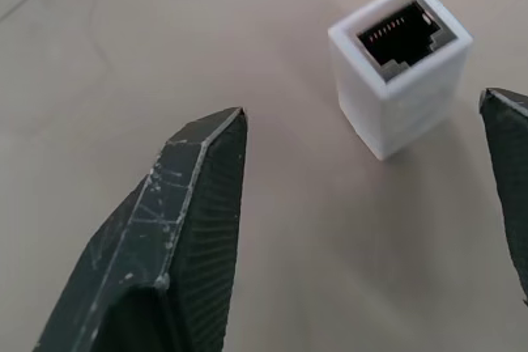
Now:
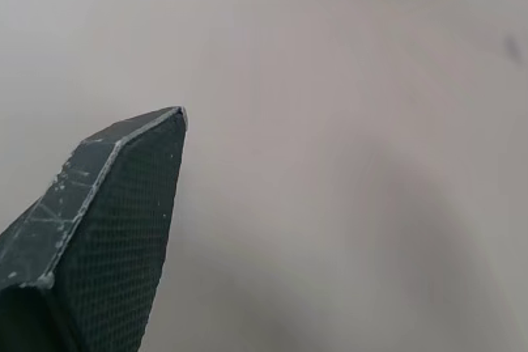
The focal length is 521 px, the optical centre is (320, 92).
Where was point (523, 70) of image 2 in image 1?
out of view
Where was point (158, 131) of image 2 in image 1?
on the gripper
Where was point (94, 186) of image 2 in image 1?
on the gripper
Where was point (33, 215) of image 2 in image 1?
on the gripper
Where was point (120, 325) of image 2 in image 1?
on the gripper
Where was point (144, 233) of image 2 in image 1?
on the gripper
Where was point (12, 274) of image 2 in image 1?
on the gripper
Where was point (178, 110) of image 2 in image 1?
on the gripper
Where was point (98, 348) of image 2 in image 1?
on the gripper
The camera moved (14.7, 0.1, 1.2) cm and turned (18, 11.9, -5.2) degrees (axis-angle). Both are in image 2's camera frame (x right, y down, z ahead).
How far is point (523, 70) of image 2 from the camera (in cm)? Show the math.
In image 1: out of view, so can't triangulate
Depth by eye ≈ 19.0 cm
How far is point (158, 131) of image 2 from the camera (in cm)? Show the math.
In image 1: it moves with the camera, so can't triangulate
Depth by eye ≈ 8.7 cm
